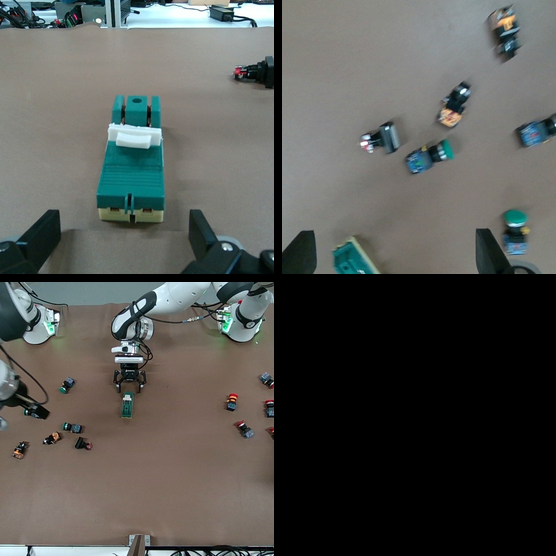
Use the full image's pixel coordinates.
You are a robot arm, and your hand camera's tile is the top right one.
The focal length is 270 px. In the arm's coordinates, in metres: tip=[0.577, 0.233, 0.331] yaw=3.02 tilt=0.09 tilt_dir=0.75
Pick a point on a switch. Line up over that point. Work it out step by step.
Switch: at (356, 269)
Spot straight below the gripper: (416, 134)
Offset right in the image ≈ -0.110 m
Offset up in the image ≈ -0.242 m
Image right, in the arm's axes = (cos(yaw), sin(yaw)) = (cos(3.02), sin(3.02)) = (-0.993, 0.121)
Image up, in the arm's axes = (-sin(yaw), cos(yaw)) = (-0.121, -0.993)
Move = offset right × image right + offset up × image up = -0.110 × (-0.993, 0.121) + (-0.242) × (-0.121, -0.993) = (0.139, 0.227) m
New position = tip + move = (0.577, 0.233) + (0.139, 0.227) = (0.716, 0.460) m
Distance to move = √(0.139² + 0.227²) = 0.266 m
Lined up before the move (within 0.02 m)? 0.266 ≥ 0.02, so no
